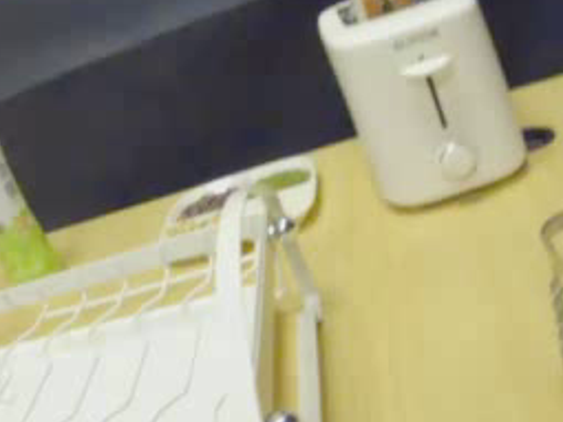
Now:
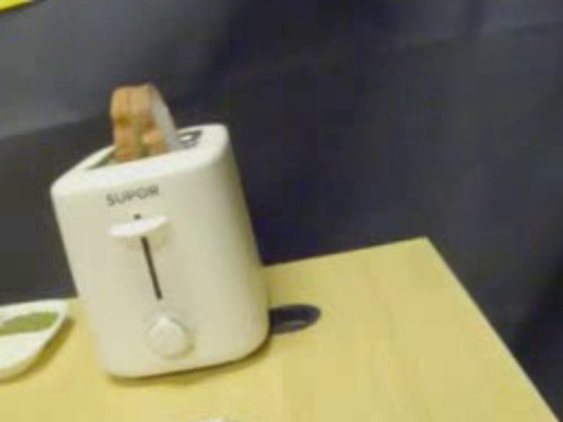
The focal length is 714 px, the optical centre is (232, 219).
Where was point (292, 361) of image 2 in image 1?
[553, 172]
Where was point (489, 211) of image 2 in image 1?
out of view
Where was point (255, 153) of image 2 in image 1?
hidden
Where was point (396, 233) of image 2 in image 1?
out of view
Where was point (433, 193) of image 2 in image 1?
out of view
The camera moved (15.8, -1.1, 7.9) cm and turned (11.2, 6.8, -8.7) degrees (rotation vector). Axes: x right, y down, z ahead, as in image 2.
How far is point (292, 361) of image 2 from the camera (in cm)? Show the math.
Match in image 1: (553, 172)
Lens distortion: too large to triangulate
Estimated depth ≈ 47.3 cm
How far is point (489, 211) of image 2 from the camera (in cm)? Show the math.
Match in image 1: out of view, so can't triangulate
Estimated depth ≈ 79.4 cm
